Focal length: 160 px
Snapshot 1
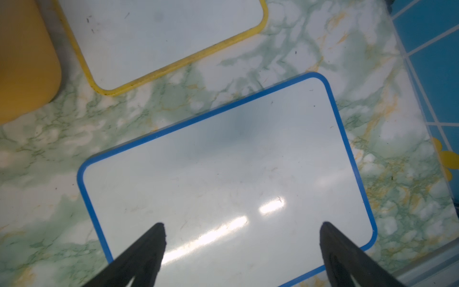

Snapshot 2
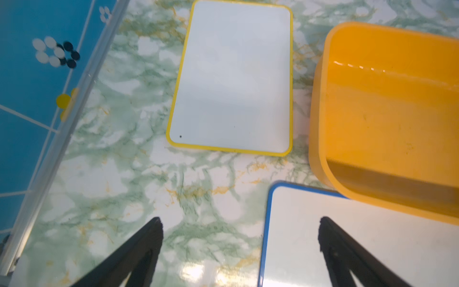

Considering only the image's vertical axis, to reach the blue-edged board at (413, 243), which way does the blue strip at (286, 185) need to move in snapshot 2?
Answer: Down
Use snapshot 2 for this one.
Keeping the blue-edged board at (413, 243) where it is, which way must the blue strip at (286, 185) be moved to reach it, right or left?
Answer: Right
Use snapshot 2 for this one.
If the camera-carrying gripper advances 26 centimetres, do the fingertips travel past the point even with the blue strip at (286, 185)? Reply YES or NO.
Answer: YES
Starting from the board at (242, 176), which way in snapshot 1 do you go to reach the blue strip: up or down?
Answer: Up
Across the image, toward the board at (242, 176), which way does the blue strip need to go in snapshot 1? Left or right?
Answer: Left
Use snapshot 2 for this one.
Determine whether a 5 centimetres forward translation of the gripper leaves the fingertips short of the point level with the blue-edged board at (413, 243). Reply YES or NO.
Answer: YES
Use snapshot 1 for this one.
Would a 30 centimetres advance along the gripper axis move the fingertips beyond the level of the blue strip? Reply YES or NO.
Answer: YES
